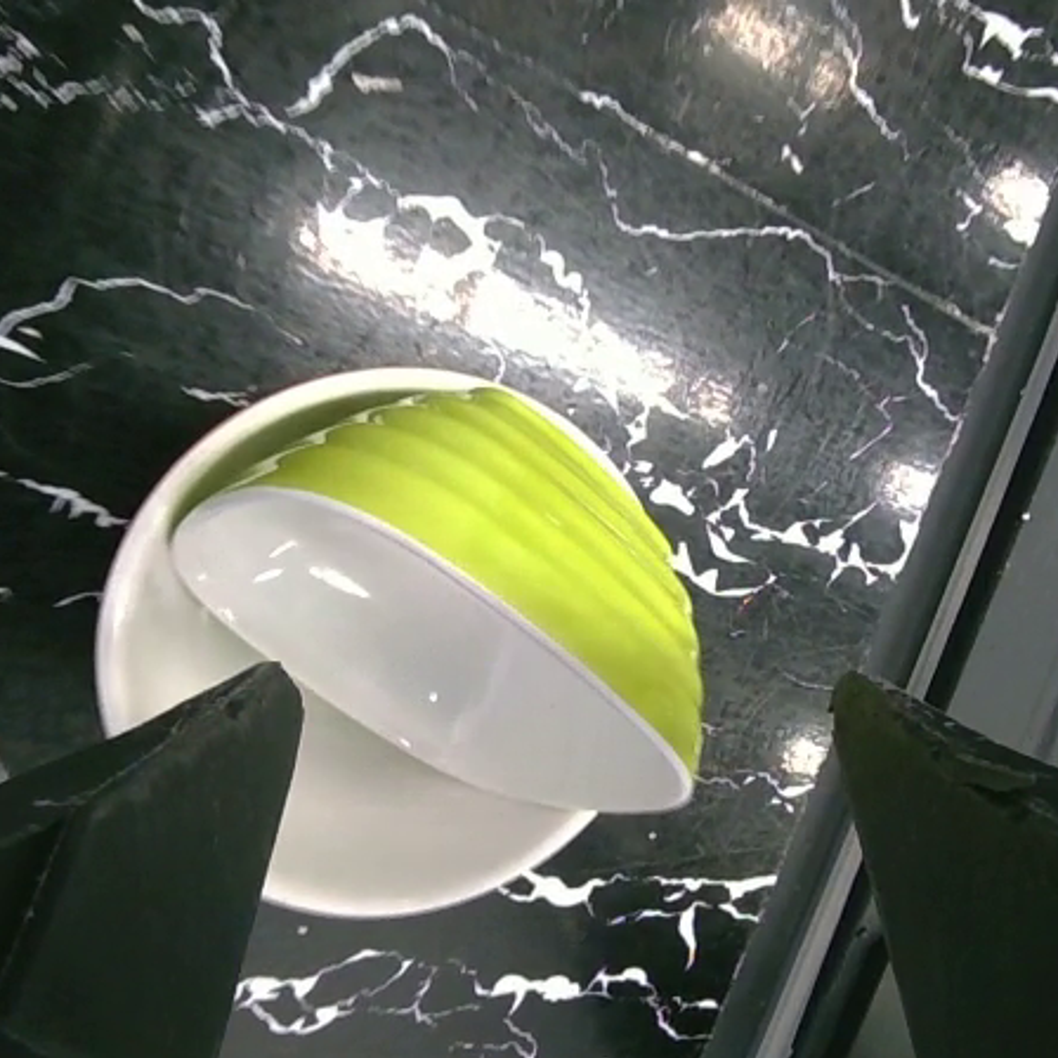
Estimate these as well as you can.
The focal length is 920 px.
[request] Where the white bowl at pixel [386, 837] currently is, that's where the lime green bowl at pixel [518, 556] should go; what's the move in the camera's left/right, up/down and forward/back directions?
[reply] left 1.3 inches; down 2.4 inches; forward 2.5 inches
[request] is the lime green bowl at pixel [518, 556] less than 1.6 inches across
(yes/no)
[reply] no
